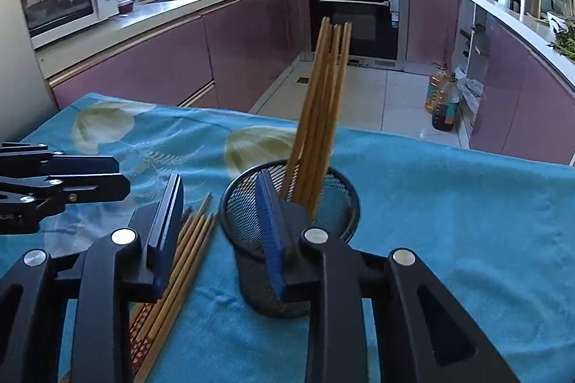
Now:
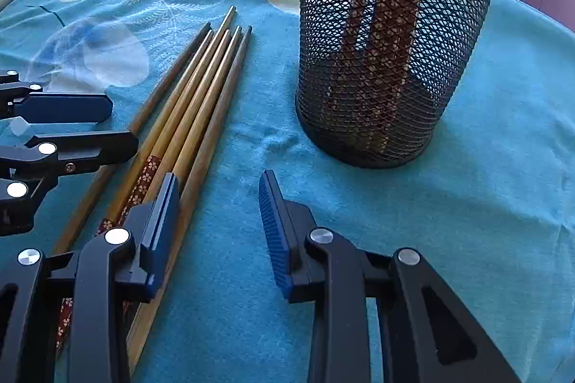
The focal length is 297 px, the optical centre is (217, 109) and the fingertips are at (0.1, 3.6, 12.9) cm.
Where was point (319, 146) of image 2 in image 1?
[248, 304]
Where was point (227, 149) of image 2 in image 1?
[192, 301]
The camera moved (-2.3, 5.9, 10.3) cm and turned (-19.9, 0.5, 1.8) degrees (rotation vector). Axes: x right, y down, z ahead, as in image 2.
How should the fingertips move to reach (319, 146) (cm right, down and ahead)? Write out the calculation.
Same point in image 1: (248, 304)
Lens distortion: significant, but it mostly cancels in the depth
Corrected for the turn = (248, 304) rotated by (19.9, -0.5, -1.8) degrees = (245, 179)
Disparity in x = 245 - 319 = -74 px
Pixels from centre = 245 - 217 = 28 px
Depth = (focal length * move right - pixels from centre * move ahead) / disparity = (297 * (-2.3) - 28 * 10.3) / (-74) = (-683.1 - 288.4) / (-74) = -971.5 / (-74) = 13.1 cm
Right of the camera ≈ 4.7 cm
Down from the camera ≈ 1.7 cm
From the fingertips = (right, down, depth) - fingertips = (4.7, 1.7, 13.1) - (0.1, 3.6, 12.9) = (4.6, -1.9, 0.2) cm
Between the fingers? no
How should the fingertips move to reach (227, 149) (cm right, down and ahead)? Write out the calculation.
Same point in image 1: (192, 301)
Lens distortion: too large to triangulate
Estimated depth ≈ 14.5 cm
Right of the camera = (x - centre x) * depth / focal length = (227 - 217) * 14.5 / 297 = 0.5 cm
Down from the camera = (y - centre y) * depth / focal length = (149 - 109) * 14.5 / 297 = 2.0 cm
From the fingertips = (right, down, depth) - fingertips = (0.5, 2.0, 14.5) - (0.1, 3.6, 12.9) = (0.4, -1.6, 1.6) cm
Between the fingers? no
